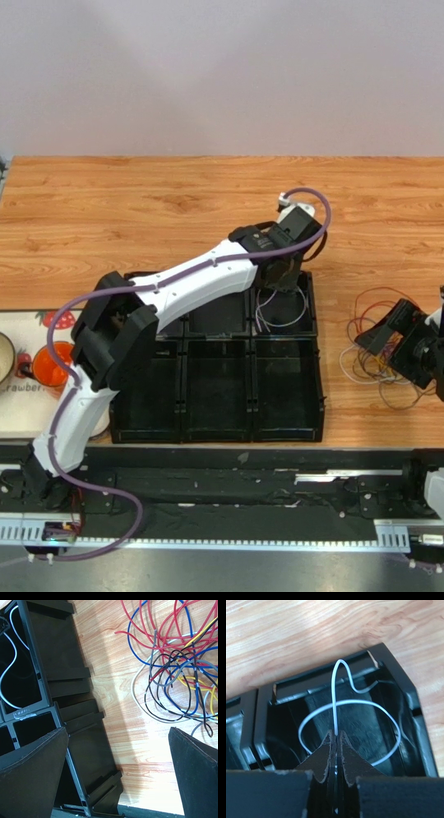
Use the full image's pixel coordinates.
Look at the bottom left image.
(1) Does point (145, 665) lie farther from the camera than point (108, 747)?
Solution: No
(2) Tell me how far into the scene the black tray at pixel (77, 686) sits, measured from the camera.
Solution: 25.7 cm
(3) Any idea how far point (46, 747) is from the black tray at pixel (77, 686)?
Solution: 15.7 cm
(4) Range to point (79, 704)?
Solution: 25.6 cm
